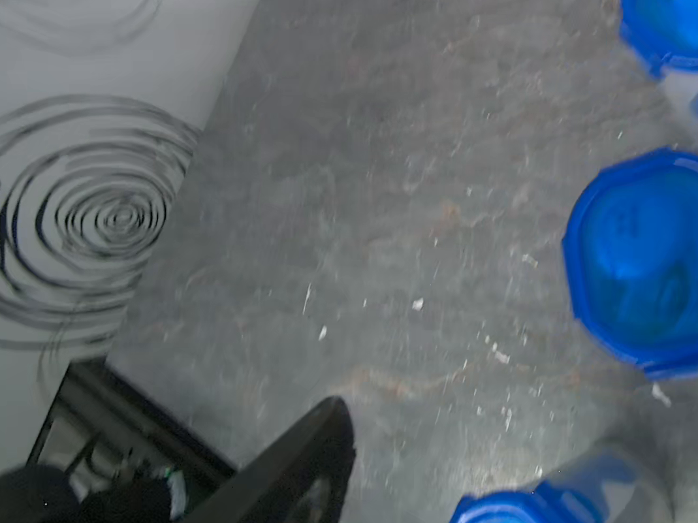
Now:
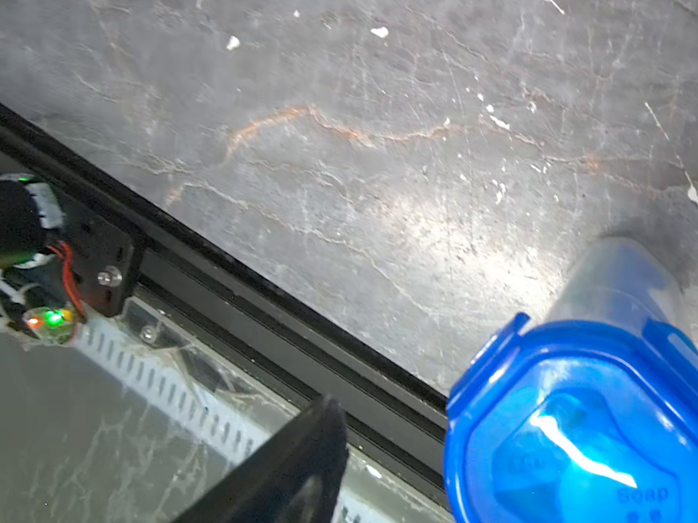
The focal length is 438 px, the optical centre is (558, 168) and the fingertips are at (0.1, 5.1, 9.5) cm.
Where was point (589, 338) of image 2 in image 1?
[504, 498]
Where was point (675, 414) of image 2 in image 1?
out of view
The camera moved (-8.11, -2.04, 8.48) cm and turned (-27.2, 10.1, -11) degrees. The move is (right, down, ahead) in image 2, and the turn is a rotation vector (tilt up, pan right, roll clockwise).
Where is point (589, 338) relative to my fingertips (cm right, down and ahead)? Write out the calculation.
Same point in image 1: (504, 498)
Lens distortion: small
Without the rotation = (504, 498) rotated by (27.2, -10.1, 11) degrees = (405, 232)
Shift in x = 405 - 589 = -184 px
Pixels from centre = 405 - 558 = -153 px
Depth = (focal length × move right - pixels from centre × move ahead) / shift = (438 × (-8.11) - (-153) × 8.48) / (-184) = (-3552.18 - (-1297.44)) / (-184) = -2254.74 / (-184) = 12.3 cm
Right of the camera ≈ 0.9 cm
Down from the camera ≈ 4.4 cm
Offset = (right, down, depth) - fingertips = (0.9, 4.4, 12.3) - (0.1, 5.1, 9.5) = (0.8, -0.7, 2.8) cm
Would the fingertips close on that exact spot? no
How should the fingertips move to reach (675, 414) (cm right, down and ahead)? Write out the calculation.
Same point in image 1: out of view, so can't triangulate
Estimated depth ≈ 11.4 cm
Right of the camera ≈ 3.1 cm
Down from the camera ≈ 6.0 cm
Offset = (right, down, depth) - fingertips = (3.1, 6.0, 11.4) - (0.1, 5.1, 9.5) = (3.0, 0.9, 1.9) cm
Would the fingertips close on that exact spot? maybe
